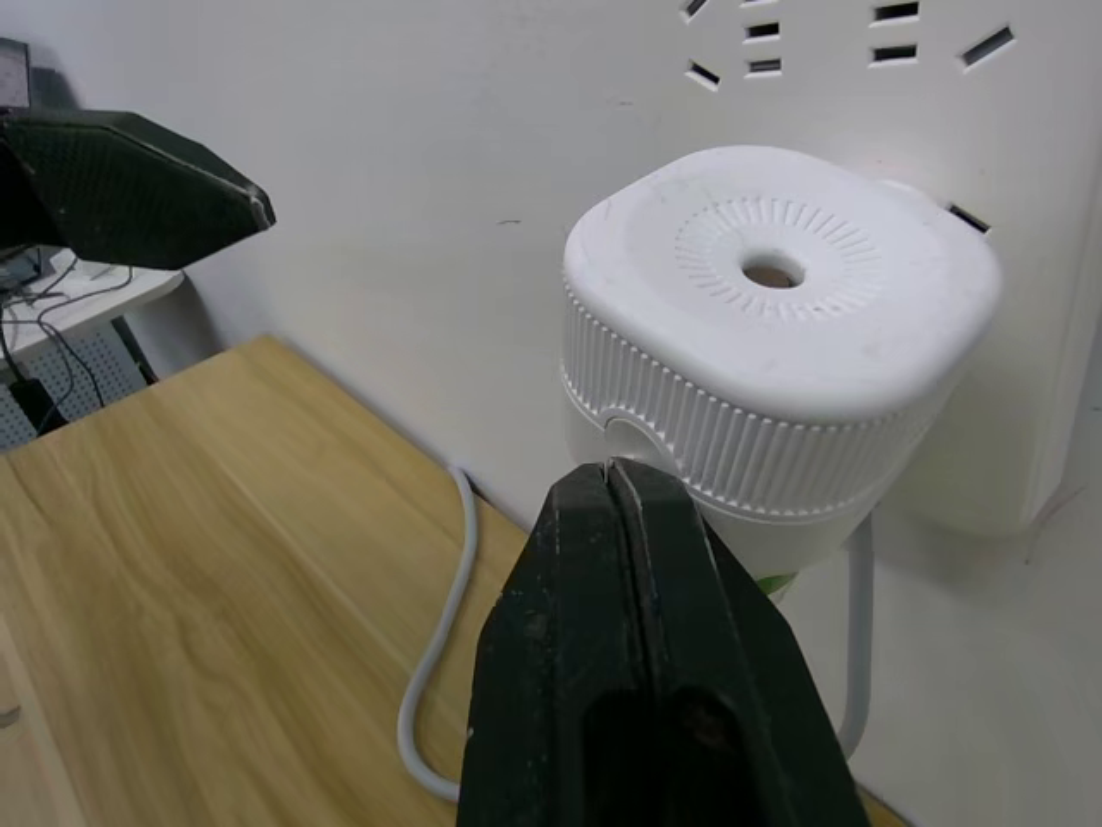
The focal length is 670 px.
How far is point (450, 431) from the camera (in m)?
0.41
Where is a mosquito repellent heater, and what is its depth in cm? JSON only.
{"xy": [779, 310], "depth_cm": 8.9}
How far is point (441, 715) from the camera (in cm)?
31.8
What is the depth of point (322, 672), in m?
0.34
